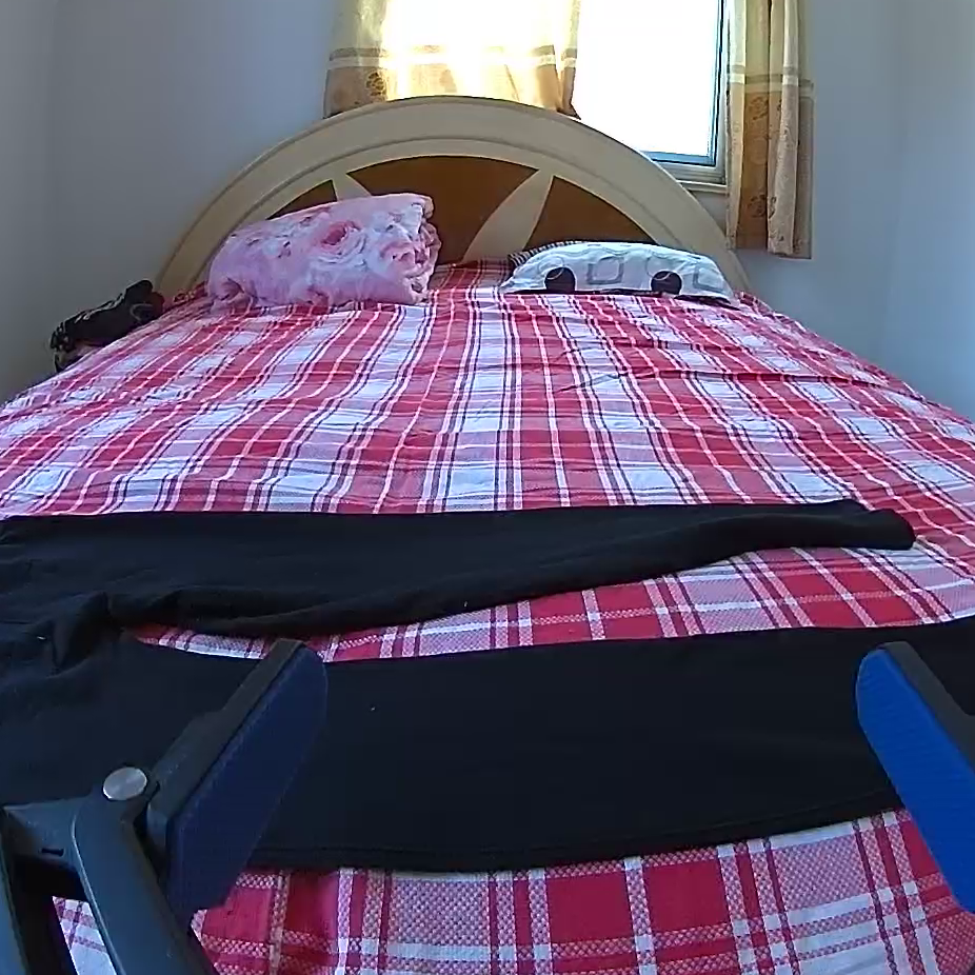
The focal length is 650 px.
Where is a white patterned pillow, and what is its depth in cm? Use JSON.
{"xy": [578, 266], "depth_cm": 158.1}
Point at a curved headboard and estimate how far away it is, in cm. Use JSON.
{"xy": [514, 177], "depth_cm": 178.5}
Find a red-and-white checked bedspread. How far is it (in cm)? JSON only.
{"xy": [818, 947], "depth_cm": 20.5}
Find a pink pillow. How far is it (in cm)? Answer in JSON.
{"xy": [356, 247], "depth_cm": 134.9}
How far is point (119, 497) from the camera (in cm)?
50.7
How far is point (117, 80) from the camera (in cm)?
142.7
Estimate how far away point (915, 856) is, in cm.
23.6
